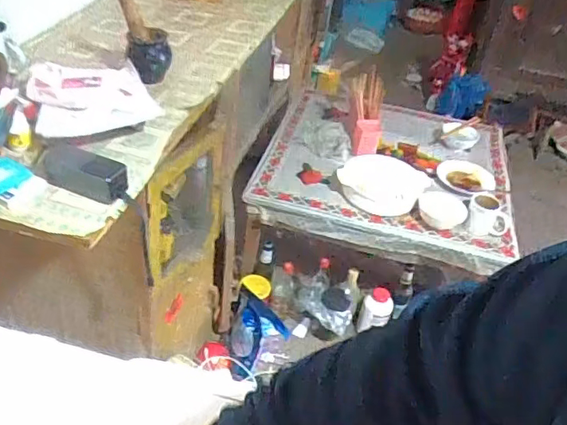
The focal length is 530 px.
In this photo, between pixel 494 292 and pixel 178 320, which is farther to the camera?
pixel 178 320

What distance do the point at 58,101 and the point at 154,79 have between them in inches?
9.32

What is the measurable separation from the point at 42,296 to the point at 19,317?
9.1 cm

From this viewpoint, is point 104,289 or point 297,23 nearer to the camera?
point 104,289

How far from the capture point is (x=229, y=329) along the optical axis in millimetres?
1609

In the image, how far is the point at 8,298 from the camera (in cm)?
118.1

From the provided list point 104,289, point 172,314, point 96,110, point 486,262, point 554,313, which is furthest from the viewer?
point 486,262

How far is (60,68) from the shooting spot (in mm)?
1031

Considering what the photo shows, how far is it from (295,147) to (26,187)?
1083 millimetres

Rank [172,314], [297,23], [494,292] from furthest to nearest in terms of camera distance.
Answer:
[297,23]
[172,314]
[494,292]

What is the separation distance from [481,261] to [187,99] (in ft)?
3.093

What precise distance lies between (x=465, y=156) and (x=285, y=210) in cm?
73.8

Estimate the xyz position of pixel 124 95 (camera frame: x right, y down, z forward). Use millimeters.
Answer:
(-311, -230, 1028)

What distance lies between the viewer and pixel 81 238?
0.762 meters

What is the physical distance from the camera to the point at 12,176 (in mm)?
824

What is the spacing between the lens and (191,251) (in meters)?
1.289

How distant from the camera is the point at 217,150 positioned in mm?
1236

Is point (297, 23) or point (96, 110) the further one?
point (297, 23)

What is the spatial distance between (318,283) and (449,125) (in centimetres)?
78.1

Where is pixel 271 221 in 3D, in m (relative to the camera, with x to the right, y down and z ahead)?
(-0.037, 0.028, 1.599)

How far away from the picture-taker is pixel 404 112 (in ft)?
6.784

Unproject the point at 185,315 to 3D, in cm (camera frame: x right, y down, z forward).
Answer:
(-25.2, 26.5, 135.8)

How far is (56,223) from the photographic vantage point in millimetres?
774
